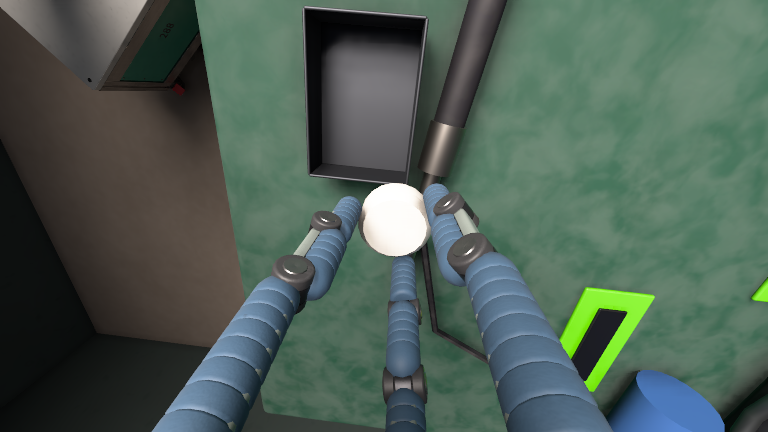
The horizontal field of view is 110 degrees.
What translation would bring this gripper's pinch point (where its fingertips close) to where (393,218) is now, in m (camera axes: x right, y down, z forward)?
(-0.001, -0.009, 0.003)

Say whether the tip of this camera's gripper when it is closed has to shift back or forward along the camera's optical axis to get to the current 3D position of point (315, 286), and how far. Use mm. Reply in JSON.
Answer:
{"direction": "back", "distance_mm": 66}

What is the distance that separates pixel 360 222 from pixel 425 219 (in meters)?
0.041

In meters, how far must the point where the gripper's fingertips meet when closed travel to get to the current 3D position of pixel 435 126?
0.148

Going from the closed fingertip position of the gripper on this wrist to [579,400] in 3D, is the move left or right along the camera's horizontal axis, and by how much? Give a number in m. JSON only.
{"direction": "right", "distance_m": 0.024}

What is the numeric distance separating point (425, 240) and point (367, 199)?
46mm

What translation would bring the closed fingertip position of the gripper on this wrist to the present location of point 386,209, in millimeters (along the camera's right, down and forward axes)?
(-6, -14, 0)

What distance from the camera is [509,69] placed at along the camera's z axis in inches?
10.63

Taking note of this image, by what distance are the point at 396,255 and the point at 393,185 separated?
0.046 m

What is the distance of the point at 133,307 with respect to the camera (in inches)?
61.91

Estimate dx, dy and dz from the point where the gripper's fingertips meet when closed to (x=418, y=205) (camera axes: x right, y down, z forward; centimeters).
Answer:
(1.4, -1.7, 0.0)

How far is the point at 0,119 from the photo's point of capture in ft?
3.798

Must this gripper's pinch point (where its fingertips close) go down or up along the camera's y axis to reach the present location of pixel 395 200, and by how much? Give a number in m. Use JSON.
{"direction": "up", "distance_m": 0.020}

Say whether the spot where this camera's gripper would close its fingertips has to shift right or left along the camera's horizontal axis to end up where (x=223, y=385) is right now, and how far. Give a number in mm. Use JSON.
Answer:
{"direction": "left", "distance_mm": 42}

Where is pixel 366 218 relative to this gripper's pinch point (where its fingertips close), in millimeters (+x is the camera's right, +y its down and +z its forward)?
(-18, -9, 4)

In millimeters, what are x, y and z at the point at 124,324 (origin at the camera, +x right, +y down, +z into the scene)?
(-1554, 650, 1639)

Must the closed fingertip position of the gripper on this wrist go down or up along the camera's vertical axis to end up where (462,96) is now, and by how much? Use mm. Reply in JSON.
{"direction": "up", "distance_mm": 121}

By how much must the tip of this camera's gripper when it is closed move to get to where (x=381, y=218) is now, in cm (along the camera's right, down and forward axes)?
(-0.9, -0.9, 0.3)

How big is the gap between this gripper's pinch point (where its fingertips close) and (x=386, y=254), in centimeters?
2.1

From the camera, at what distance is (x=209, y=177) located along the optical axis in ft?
3.922
